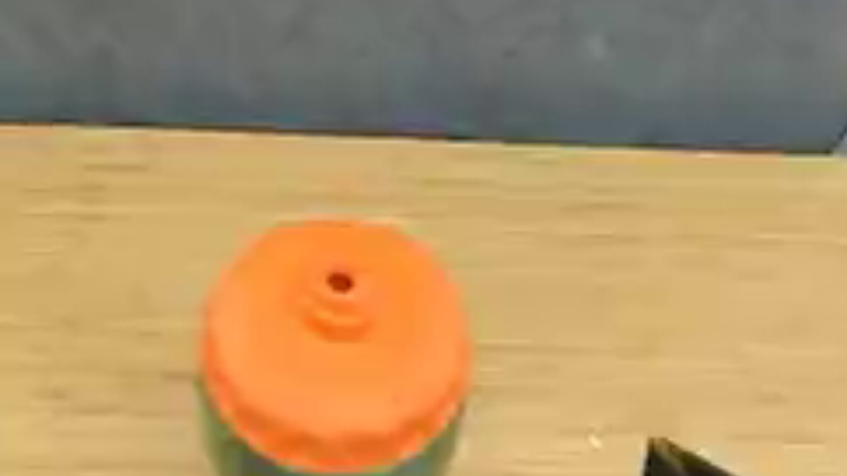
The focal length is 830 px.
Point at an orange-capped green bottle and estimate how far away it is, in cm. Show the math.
Position in the image: (334, 348)
Edges: (208, 427), (456, 427)
Size in the image = 456 − 208 = 248 px
Real size ≈ 6.5 cm
Distance = focal length × real size / size in the image = 830 × 6.5 / 248 = 21.8 cm
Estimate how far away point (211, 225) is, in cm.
49.4
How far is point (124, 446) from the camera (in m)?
0.413
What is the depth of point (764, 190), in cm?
51.8
